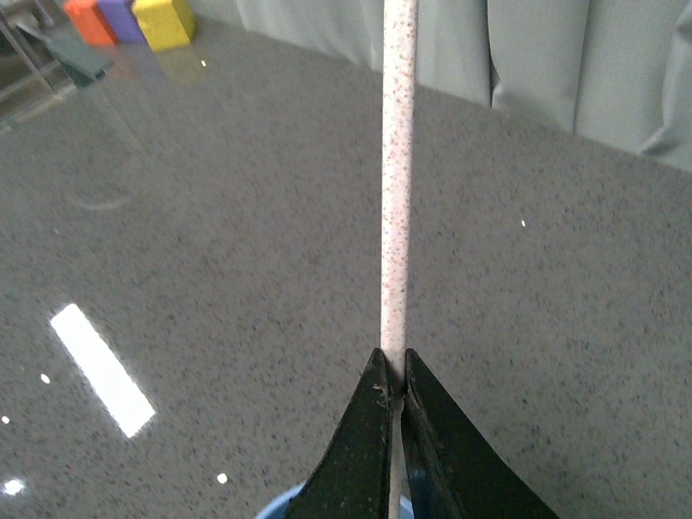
- Find an orange block. Give the pixel, then the depth in inches.
= (88,16), 26.0 inches
- Hey, which is nearer the camera, the spot at (125,375) or the stick at (396,183)?
= stick at (396,183)
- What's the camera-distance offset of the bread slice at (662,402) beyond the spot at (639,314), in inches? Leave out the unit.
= can't see any bread slice
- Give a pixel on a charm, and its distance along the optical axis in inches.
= not in this picture
